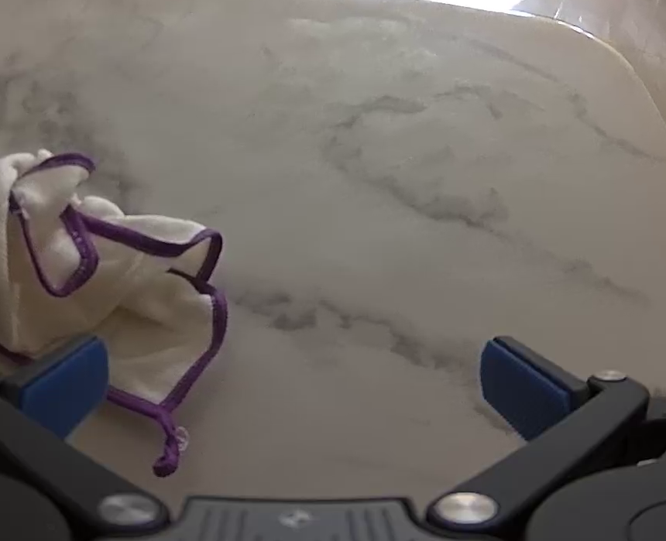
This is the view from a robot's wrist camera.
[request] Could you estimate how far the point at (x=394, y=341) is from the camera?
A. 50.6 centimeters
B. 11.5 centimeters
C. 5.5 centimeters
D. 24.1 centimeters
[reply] D
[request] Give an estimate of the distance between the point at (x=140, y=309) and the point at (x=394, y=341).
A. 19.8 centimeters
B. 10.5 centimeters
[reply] B
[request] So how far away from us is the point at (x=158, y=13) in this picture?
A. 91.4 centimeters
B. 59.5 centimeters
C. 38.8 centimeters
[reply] C
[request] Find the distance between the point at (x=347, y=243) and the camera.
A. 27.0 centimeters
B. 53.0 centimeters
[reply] A
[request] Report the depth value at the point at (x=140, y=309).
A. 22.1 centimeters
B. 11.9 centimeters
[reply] A
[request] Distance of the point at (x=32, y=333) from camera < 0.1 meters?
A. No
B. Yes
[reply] A
